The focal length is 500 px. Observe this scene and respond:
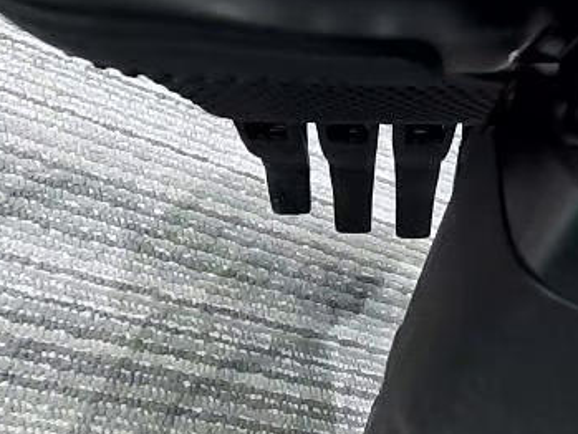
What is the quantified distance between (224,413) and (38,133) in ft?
0.462

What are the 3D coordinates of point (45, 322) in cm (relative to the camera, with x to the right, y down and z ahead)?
(-9.0, 4.0, 21.6)

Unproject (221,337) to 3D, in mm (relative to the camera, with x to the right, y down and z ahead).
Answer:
(-28, 52, 228)

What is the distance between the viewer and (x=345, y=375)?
233 millimetres

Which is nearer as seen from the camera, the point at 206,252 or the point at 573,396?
the point at 573,396

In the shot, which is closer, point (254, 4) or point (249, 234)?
point (254, 4)

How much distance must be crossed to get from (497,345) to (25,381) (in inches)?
7.73

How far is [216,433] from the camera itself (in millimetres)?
215

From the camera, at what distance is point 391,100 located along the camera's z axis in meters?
0.069

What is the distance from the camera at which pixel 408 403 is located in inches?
2.99

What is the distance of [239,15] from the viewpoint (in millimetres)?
52

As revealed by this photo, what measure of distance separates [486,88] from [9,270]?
20.8 cm

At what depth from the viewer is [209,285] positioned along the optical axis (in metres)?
0.233

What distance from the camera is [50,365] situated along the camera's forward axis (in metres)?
0.212

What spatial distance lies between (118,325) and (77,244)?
0.123 feet

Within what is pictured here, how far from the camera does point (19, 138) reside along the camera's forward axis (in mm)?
237

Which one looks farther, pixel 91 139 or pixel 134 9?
pixel 91 139

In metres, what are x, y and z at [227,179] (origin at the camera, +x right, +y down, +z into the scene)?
(-0.028, -0.018, 0.250)

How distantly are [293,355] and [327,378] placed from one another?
19 mm

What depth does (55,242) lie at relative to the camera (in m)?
0.226

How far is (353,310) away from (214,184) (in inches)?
3.51
